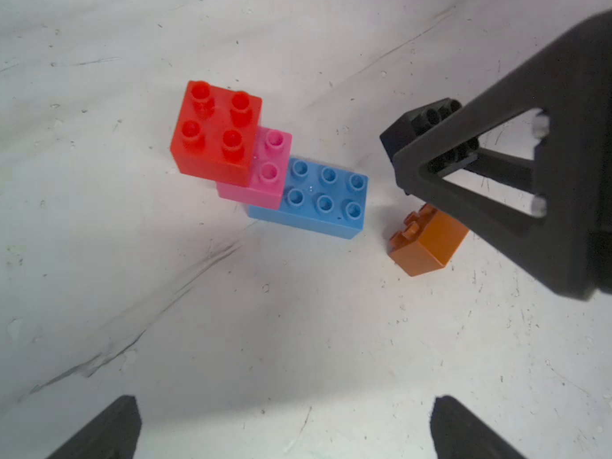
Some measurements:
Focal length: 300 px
[request] Name the side of the square orange-brown brick at (424, 245) where the pink brick at (262, 194) is, right or left.
[reply] Left
[request] Putting the square orange-brown brick at (424, 245) and the pink brick at (262, 194) in a lunchbox without changing their sideways order in the image, on which side does the pink brick at (262, 194) end up: left or right?
[reply] Left
